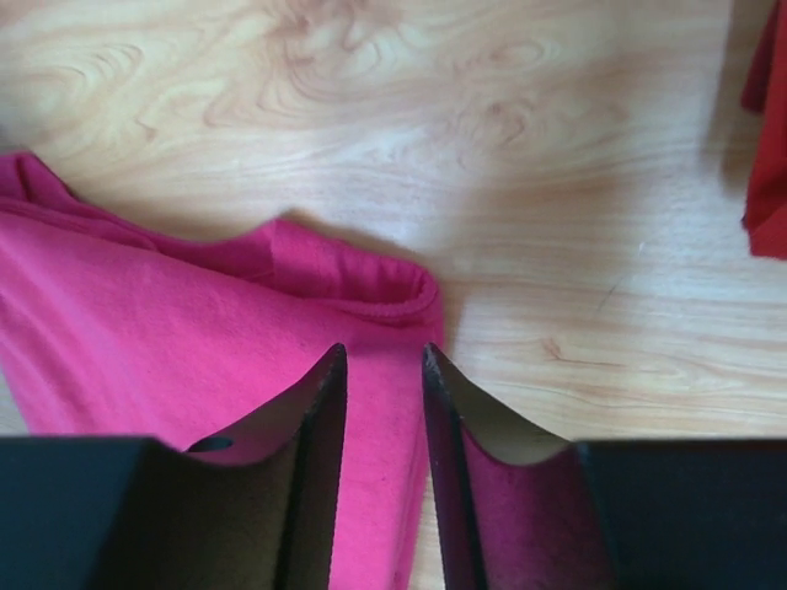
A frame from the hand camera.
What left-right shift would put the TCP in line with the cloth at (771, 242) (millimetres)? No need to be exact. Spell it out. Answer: seventy-five millimetres right
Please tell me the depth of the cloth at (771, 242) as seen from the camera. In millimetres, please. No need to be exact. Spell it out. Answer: ninety millimetres
